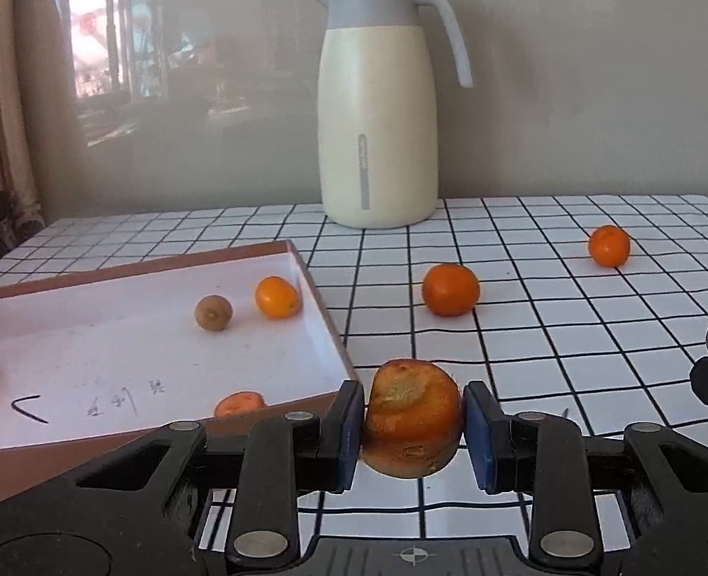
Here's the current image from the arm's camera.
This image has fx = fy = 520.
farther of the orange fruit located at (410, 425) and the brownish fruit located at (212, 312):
The brownish fruit
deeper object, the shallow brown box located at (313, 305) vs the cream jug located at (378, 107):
The cream jug
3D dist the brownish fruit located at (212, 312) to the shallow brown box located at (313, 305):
0.084 m
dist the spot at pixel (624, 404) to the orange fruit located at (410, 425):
0.198 m
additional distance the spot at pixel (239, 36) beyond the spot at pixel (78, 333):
0.231 m
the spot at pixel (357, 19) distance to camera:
0.480 m
